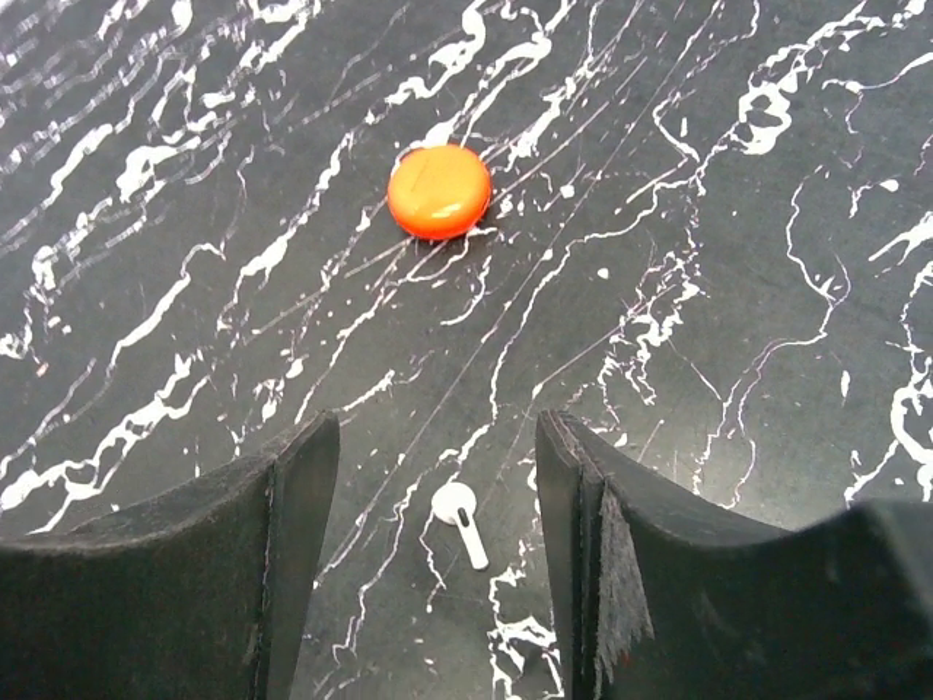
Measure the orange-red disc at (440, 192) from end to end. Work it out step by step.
Physical size ≈ 4.8 cm
Endpoints: (388, 192), (490, 192)
Apparent size = 490 − 388 = 102 px
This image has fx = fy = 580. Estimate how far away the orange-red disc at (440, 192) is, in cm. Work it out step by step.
Distance = focal length × physical size ÷ apparent size = 580 × 4.8 ÷ 102 = 27.3 cm
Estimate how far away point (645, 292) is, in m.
0.245
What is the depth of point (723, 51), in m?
0.288
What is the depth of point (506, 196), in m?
0.281
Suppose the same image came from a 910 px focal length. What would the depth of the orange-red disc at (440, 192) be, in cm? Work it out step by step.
Distance = focal length × physical size ÷ apparent size = 910 × 4.8 ÷ 102 = 42.8 cm
